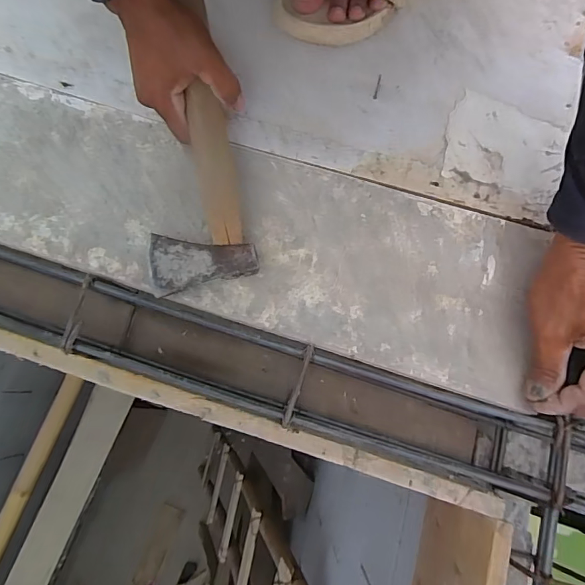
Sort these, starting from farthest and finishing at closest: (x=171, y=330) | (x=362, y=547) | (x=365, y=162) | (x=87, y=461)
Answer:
(x=87, y=461) > (x=362, y=547) > (x=171, y=330) > (x=365, y=162)

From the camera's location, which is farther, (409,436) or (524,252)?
(409,436)

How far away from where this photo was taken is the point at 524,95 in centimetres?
46.3

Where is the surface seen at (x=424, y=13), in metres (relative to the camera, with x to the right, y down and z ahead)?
(0.148, -0.314, 0.490)

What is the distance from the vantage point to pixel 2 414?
1.806 meters

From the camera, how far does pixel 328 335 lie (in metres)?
0.409

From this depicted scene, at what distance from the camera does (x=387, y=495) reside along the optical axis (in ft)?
2.463

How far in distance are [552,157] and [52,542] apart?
6.261 ft

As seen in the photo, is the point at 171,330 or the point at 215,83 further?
the point at 171,330

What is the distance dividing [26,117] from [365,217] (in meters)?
0.363

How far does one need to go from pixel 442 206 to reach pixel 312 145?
0.145 meters

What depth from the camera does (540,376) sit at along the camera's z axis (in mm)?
374

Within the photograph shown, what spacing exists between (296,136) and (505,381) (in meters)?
0.310

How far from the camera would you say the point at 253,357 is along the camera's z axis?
498 mm

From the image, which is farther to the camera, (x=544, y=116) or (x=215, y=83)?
(x=544, y=116)

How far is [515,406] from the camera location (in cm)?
39.1

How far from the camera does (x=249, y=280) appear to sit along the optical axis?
423 mm

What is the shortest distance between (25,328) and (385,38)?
472mm

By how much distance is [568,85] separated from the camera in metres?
0.464

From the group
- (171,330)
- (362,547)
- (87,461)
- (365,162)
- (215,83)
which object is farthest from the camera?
(87,461)

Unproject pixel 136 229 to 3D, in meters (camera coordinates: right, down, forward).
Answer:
(-0.152, -0.061, 0.432)

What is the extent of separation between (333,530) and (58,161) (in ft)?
3.622

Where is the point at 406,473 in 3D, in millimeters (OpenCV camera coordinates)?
(99, 158, 395)
